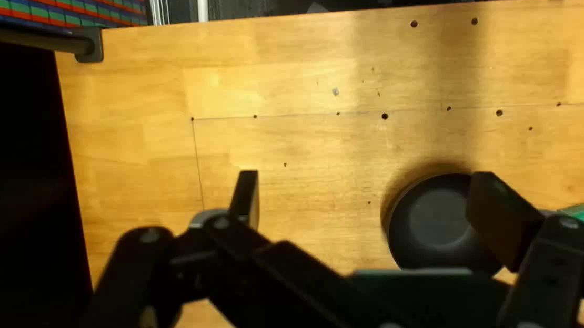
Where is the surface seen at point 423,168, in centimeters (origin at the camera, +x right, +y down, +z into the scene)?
(19.6, 0.7, 57.5)

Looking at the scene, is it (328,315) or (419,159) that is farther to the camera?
(419,159)

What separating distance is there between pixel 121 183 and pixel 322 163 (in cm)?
34.5

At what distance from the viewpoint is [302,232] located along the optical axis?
0.618 m

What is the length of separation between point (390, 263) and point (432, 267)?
6.2cm

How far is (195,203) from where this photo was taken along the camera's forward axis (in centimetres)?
64.3

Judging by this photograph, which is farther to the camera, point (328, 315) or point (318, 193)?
point (318, 193)

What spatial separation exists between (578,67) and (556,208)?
0.650ft

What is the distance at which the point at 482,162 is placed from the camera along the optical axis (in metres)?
0.560

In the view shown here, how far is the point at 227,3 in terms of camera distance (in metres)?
1.330

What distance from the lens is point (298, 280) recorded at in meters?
0.083

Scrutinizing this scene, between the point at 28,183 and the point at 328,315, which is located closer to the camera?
the point at 328,315

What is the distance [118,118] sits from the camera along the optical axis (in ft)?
2.117

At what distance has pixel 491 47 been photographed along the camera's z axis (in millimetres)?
539

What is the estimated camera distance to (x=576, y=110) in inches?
20.95

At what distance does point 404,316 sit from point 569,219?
7.8cm

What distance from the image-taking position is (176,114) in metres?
0.628

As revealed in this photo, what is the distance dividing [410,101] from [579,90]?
0.738 ft

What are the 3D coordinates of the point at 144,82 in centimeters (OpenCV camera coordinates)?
(-23.8, -13.2, 62.9)

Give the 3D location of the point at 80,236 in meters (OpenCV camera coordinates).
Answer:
(-0.358, 0.124, 0.659)

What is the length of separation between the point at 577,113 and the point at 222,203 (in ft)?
1.762
